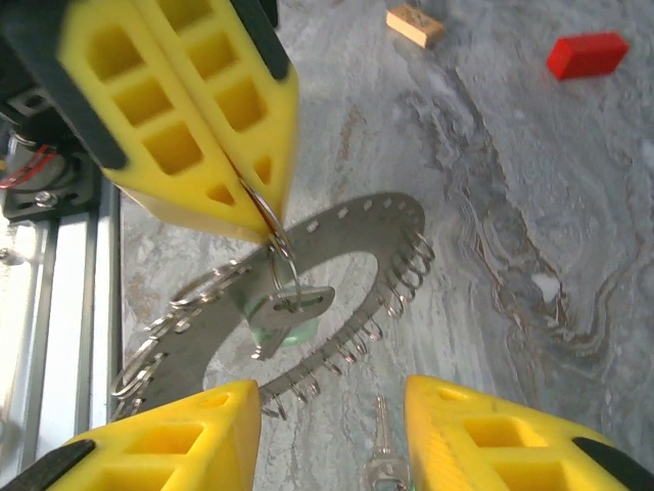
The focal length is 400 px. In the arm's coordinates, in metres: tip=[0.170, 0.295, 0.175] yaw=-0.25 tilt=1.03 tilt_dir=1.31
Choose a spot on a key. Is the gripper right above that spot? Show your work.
Key: at (384, 467)
Where the gripper would land: (328, 465)
Offset right in the picture ~ 0.032 m
Offset up in the picture ~ -0.001 m
Picture right, in the arm's axes = (cos(yaw), sin(yaw)) = (cos(-0.25), sin(-0.25)) = (0.969, -0.247)
Picture up, in the arm's axes = (-sin(yaw), cos(yaw)) = (0.247, 0.969)
Move = offset right * picture right + offset up * picture up = 0.032 * (0.969, -0.247) + (-0.001) * (0.247, 0.969) = (0.031, -0.009) m
New position = tip + move = (0.170, 0.295) + (0.031, -0.009) = (0.201, 0.286) m
Length of the move = sqrt(0.031**2 + (-0.009)**2) = 0.032 m
Lined up (within 0.02 m)? 0.032 >= 0.02, so no
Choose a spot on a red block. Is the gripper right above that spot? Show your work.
Red block: at (587, 55)
Where the gripper would land: (328, 465)
Offset right in the picture ~ 0.252 m
Offset up in the picture ~ 0.339 m
Picture right, in the arm's axes = (cos(yaw), sin(yaw)) = (cos(-0.25), sin(-0.25)) = (0.969, -0.247)
Picture up, in the arm's axes = (-sin(yaw), cos(yaw)) = (0.247, 0.969)
Move = offset right * picture right + offset up * picture up = 0.252 * (0.969, -0.247) + 0.339 * (0.247, 0.969) = (0.328, 0.266) m
New position = tip + move = (0.170, 0.295) + (0.328, 0.266) = (0.498, 0.561) m
Length of the move = sqrt(0.328**2 + 0.266**2) = 0.422 m
Lined up (within 0.02 m)? 0.422 >= 0.02, so no
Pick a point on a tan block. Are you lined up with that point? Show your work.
Tan block: at (405, 19)
Where the gripper would land: (328, 465)
Offset right in the picture ~ 0.089 m
Offset up in the picture ~ 0.424 m
Picture right, in the arm's axes = (cos(yaw), sin(yaw)) = (cos(-0.25), sin(-0.25)) = (0.969, -0.247)
Picture up, in the arm's axes = (-sin(yaw), cos(yaw)) = (0.247, 0.969)
Move = offset right * picture right + offset up * picture up = 0.089 * (0.969, -0.247) + 0.424 * (0.247, 0.969) = (0.191, 0.389) m
New position = tip + move = (0.170, 0.295) + (0.191, 0.389) = (0.361, 0.684) m
Length of the move = sqrt(0.191**2 + 0.389**2) = 0.433 m
Lined up (within 0.02 m)? 0.433 >= 0.02, so no
